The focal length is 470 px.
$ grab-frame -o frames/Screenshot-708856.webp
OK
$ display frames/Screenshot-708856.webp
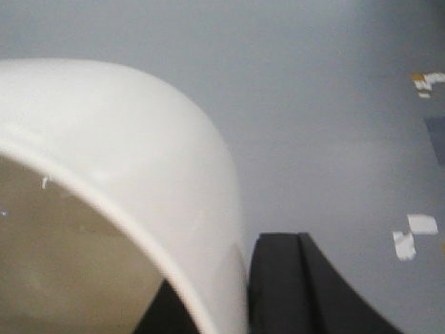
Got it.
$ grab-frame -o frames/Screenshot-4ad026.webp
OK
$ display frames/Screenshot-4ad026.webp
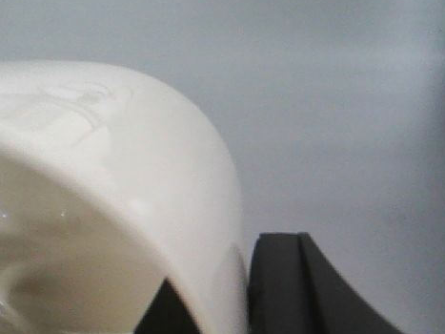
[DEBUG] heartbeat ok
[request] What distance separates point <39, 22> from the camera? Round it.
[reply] 131 centimetres
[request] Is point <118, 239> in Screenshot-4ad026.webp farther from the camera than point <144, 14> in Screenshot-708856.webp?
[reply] no
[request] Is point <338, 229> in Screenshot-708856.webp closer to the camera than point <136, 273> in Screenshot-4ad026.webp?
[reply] no
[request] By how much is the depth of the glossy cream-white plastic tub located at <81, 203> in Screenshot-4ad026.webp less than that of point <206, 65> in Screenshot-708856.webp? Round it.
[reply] 145 centimetres
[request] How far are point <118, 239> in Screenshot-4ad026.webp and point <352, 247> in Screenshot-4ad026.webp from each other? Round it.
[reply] 118 centimetres
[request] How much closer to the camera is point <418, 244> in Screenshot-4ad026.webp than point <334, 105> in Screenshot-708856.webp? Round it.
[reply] 43 centimetres
